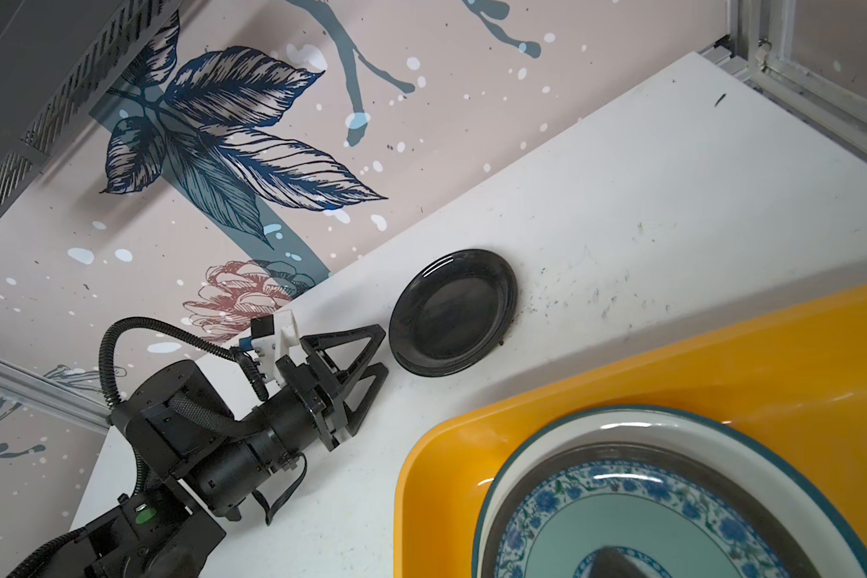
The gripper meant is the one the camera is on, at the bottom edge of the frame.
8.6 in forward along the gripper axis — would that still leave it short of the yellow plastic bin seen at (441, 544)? no
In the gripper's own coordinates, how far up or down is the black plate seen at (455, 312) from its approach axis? down: 84 mm
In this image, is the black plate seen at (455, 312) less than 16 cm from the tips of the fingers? no
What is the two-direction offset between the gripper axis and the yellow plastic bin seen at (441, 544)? right: 38 mm, then down: 174 mm
